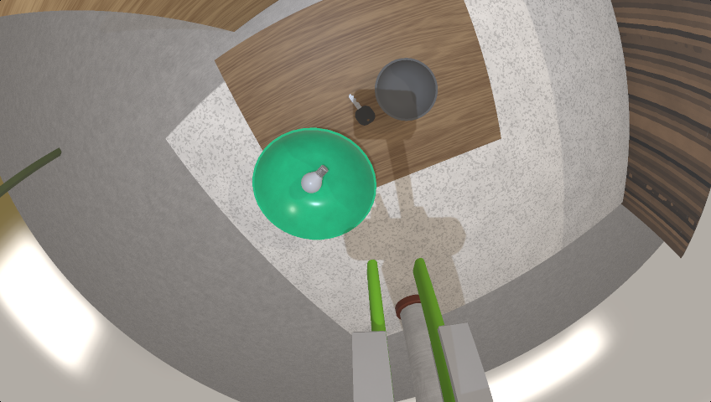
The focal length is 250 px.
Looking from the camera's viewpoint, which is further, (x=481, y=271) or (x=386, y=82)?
(x=481, y=271)

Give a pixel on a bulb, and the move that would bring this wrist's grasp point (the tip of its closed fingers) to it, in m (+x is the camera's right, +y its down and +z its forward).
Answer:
(313,180), offset (-0.088, -0.074, 0.206)

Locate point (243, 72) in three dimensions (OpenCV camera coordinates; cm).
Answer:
(-16.2, -18.6, 31.0)

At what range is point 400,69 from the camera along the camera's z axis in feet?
1.041

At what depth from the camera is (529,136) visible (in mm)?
379

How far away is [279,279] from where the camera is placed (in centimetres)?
166.1

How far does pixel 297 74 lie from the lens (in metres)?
0.320

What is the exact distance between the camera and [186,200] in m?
1.315

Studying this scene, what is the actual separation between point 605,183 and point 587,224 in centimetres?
12.8

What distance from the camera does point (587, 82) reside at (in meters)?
0.318

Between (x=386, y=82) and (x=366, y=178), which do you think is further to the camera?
(x=366, y=178)

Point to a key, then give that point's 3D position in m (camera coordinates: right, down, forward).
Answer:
(362, 112), at (0.010, -0.127, 0.351)

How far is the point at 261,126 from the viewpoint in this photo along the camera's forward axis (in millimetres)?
354

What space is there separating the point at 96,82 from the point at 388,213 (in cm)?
188.9

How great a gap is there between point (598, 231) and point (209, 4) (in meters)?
3.248

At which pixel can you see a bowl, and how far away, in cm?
(336, 192), 41.1 cm

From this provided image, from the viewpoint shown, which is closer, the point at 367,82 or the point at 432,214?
the point at 367,82

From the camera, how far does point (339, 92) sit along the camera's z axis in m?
0.337

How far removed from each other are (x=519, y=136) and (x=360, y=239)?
35.3 cm

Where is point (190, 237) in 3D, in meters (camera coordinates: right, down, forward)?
(-1.111, 0.246, 1.453)
